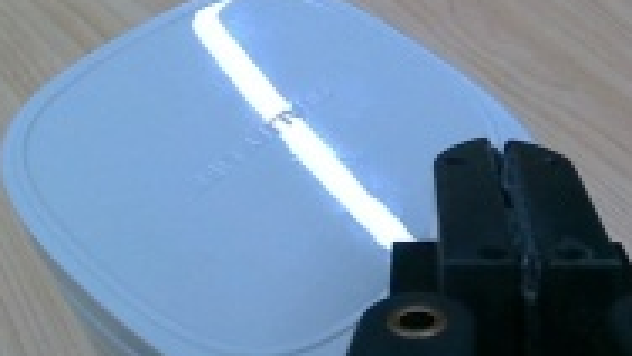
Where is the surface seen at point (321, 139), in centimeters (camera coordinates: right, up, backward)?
(0.1, 0.7, -13.2)

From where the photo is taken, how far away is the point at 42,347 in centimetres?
23.7

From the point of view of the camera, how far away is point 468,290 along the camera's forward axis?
0.256ft

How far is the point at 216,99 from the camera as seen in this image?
0.139 metres

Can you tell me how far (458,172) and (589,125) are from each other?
0.658ft

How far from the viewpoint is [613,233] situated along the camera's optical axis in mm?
247

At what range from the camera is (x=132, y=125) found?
0.433 ft

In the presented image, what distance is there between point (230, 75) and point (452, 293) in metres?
0.079

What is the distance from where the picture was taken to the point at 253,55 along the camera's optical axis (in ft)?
0.486

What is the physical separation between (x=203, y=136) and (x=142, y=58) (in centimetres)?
2.4

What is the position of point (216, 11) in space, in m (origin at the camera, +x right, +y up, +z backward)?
(-0.020, 0.035, -0.156)

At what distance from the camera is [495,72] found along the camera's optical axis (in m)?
0.302

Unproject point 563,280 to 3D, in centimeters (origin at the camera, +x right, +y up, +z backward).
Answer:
(2.6, -1.1, -7.5)

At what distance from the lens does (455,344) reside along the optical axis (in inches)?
2.64

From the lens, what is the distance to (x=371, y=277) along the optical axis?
109mm
